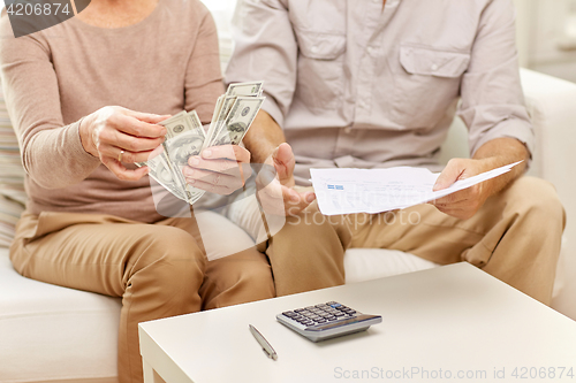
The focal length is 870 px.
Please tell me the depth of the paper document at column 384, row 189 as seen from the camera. I'd say 120 centimetres.
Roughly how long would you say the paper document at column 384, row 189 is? I'd say 28 centimetres.
